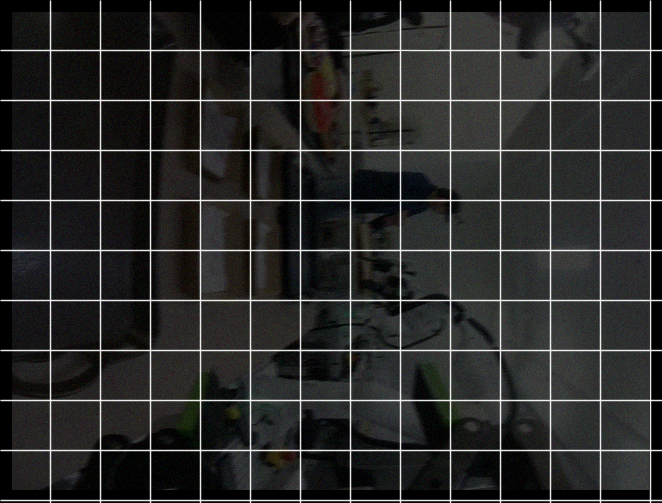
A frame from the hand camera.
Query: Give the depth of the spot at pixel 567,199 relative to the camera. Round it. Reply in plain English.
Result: Its depth is about 255cm.
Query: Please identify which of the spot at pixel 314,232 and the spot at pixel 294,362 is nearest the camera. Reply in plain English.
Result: The spot at pixel 314,232 is the nearer one.
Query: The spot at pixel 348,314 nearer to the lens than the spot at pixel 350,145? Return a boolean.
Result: true
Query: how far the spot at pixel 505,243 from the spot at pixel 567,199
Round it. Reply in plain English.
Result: The distance is about 192cm.
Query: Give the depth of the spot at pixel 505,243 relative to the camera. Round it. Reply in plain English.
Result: The depth is 441cm.
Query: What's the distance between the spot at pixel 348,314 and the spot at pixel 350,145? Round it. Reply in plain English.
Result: Close to 255cm.
